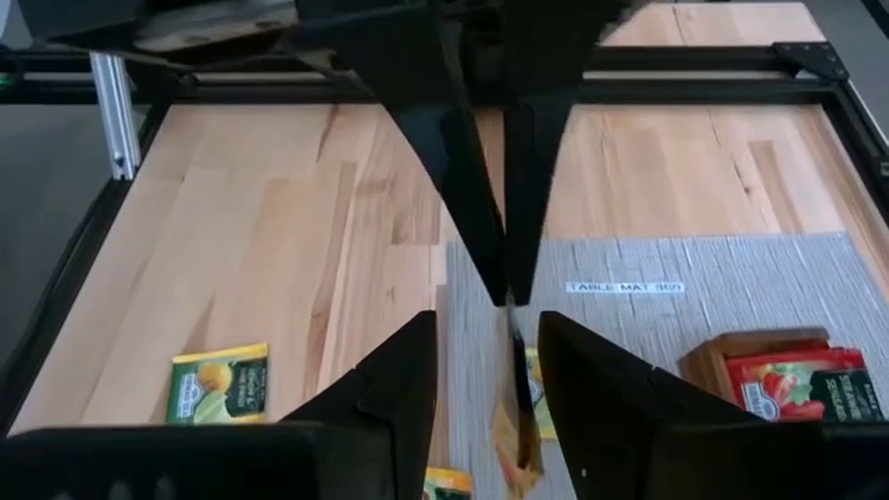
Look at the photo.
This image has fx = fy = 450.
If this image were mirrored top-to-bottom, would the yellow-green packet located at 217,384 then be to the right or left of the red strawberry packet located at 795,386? left
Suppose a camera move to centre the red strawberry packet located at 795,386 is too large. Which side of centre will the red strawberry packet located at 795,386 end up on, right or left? left
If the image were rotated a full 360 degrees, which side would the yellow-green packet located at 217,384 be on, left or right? left
